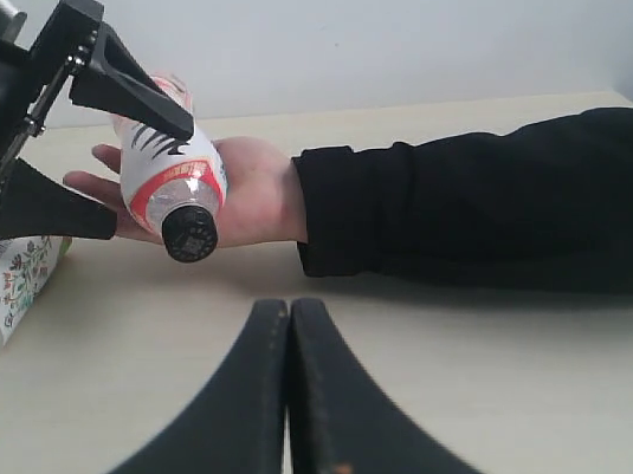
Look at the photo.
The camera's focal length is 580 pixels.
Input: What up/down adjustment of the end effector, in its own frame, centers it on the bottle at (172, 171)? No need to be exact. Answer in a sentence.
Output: The TCP, moving up or down in the end effector's frame to center on the bottle at (172, 171), needs to go 3 cm down.
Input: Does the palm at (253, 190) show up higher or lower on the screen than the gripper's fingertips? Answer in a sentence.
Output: In the photo, the palm at (253, 190) appears higher than the gripper's fingertips.
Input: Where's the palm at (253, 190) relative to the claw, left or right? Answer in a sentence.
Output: The palm at (253, 190) is positioned to the gripper's left.
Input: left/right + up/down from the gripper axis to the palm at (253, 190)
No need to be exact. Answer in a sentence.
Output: In gripper coordinates, pointing the fingers straight at the palm at (253, 190) calls for a shift of 2 cm left and 7 cm down.
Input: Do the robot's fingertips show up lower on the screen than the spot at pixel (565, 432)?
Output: No.
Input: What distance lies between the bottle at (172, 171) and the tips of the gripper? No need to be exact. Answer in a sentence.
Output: The separation between the fingertips and the bottle at (172, 171) measures 20 cm.
